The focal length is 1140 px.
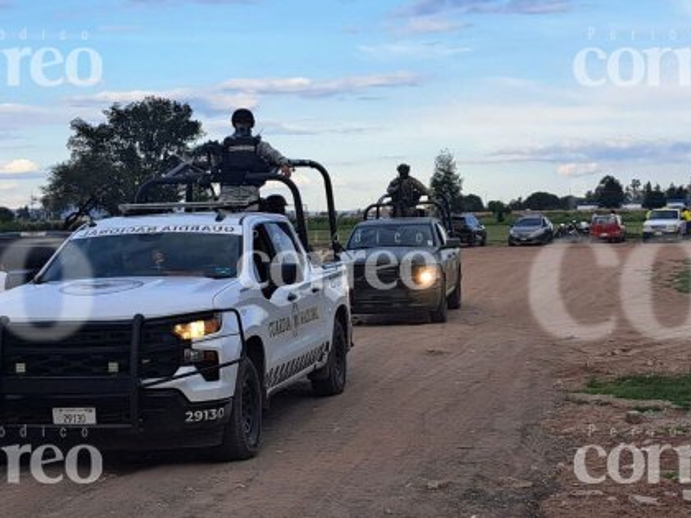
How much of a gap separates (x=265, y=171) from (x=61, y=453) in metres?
4.63

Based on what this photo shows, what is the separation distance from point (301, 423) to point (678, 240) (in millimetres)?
45145

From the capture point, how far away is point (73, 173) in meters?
56.9

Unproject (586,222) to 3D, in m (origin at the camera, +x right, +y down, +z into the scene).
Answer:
(13.54, -2.03, 64.31)

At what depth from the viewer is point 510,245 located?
5266 cm

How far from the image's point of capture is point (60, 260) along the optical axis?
31.6ft

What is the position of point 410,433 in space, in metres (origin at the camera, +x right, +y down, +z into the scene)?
(0.54, 1.45, 9.50)

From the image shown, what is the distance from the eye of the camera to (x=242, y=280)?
29.6ft

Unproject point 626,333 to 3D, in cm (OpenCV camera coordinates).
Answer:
(424, 112, 1729)

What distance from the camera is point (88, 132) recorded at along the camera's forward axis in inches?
2321

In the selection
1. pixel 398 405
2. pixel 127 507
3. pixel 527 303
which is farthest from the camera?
pixel 527 303

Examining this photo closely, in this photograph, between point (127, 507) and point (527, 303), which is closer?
point (127, 507)

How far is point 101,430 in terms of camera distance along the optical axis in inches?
308

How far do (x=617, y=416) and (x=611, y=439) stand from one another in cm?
104

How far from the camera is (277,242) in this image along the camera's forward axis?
34.5 ft

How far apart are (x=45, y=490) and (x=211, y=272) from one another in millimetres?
2303

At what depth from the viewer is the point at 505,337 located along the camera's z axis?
16.9 metres

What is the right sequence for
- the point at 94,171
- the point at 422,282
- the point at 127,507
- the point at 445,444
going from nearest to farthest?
the point at 127,507, the point at 445,444, the point at 422,282, the point at 94,171

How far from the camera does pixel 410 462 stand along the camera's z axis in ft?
27.4

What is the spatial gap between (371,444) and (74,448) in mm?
2292

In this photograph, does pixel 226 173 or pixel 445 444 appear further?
pixel 226 173

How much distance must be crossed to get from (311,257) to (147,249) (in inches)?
91.1

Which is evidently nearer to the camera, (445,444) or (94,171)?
(445,444)
